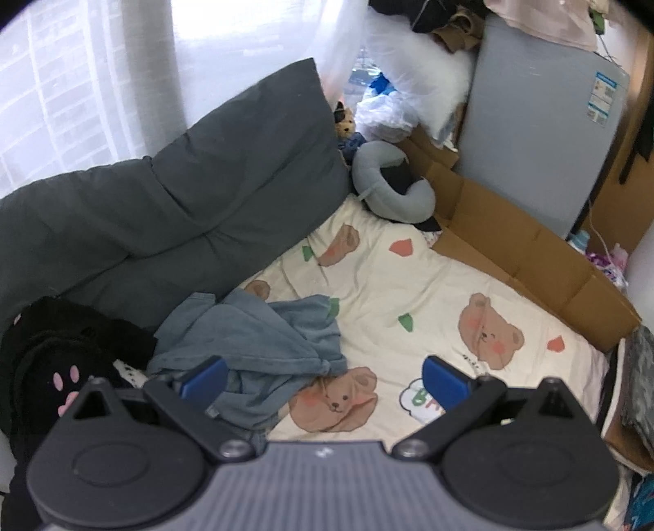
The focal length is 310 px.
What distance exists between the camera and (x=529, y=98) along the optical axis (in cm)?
52.0

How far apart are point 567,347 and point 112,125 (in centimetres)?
117.1

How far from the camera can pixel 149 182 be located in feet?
1.439

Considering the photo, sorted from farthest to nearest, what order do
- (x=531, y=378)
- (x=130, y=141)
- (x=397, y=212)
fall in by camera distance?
(x=397, y=212)
(x=531, y=378)
(x=130, y=141)

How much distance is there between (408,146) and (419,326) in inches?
20.67

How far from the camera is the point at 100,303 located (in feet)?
1.428

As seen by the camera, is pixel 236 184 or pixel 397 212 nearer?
pixel 236 184

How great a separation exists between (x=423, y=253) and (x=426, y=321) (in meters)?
0.199

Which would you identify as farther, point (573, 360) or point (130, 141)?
point (573, 360)

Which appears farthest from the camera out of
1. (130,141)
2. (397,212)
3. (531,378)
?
(397,212)

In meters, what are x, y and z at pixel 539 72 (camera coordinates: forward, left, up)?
(0.452, -0.519, 0.521)

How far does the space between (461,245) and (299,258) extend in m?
0.497

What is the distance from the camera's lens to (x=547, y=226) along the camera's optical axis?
68.5cm

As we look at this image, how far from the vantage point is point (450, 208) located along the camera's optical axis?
0.846 metres

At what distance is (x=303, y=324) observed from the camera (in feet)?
1.950

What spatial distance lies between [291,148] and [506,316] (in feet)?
2.137

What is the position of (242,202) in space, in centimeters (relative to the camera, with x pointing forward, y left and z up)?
(58.8, 17.2, 17.2)

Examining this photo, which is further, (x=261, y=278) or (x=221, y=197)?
(x=261, y=278)

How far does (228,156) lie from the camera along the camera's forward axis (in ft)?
1.691

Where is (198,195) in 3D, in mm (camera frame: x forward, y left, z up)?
(514, 238, 170)

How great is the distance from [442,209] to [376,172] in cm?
30.4

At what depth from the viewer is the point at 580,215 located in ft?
2.003

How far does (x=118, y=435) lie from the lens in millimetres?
54
